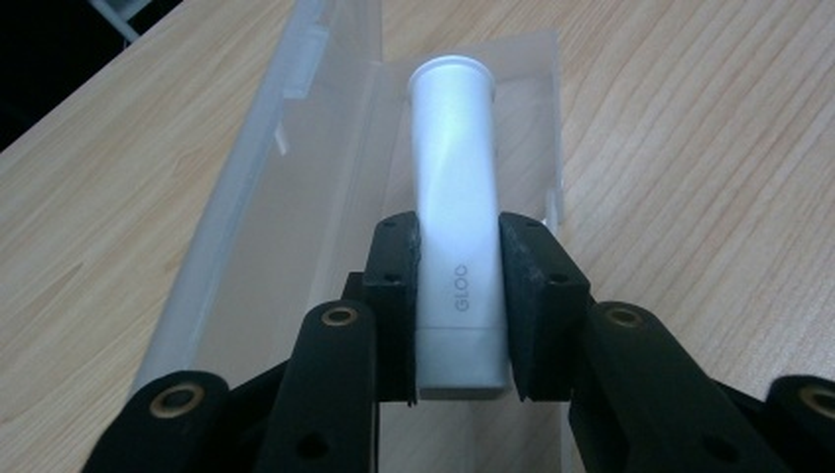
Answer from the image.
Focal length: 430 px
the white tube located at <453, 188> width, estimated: 1.8cm
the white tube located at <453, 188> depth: 10.1cm
